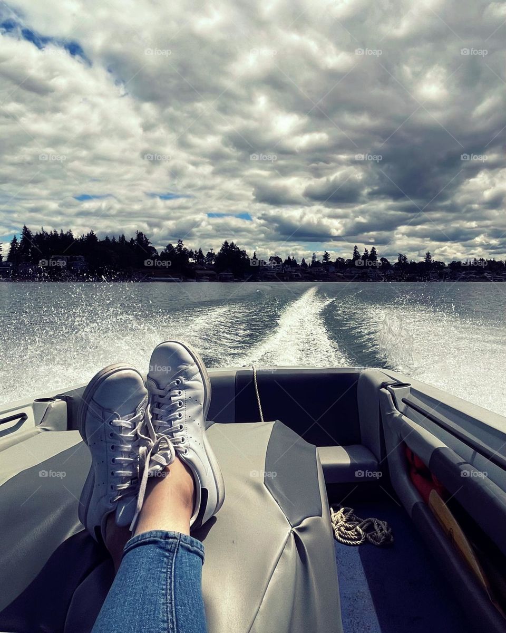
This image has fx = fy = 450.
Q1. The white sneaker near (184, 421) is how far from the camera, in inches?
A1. ~24.3 inches

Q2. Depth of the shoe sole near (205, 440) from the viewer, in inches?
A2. ~23.4 inches

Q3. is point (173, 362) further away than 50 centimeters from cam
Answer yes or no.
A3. Yes

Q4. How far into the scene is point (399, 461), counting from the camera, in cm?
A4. ~78.1 centimeters

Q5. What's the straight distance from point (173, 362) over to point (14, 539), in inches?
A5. ~12.1 inches

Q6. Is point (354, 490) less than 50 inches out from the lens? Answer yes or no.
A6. Yes

